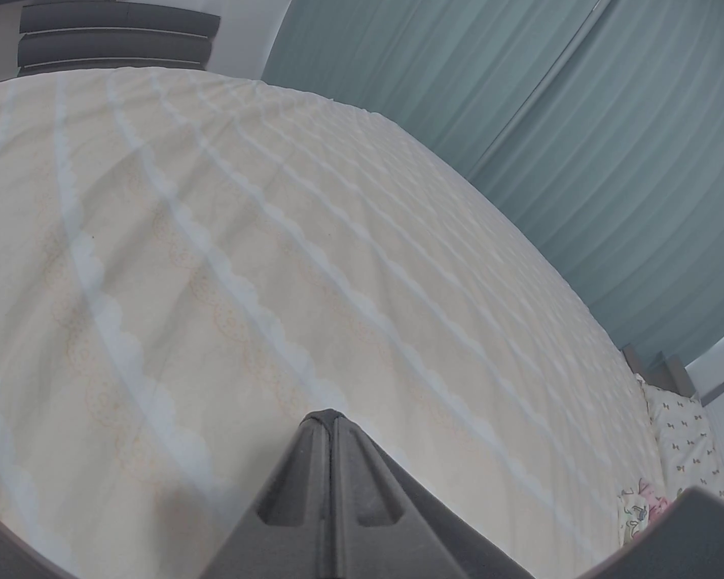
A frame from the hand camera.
camera-to-point <133, 241> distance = 12.9 centimetres.
depth gap point <350, 49> vs point <213, 400> = 113.9 centimetres.
point <430, 445> z distance from camera = 15.9 centimetres.
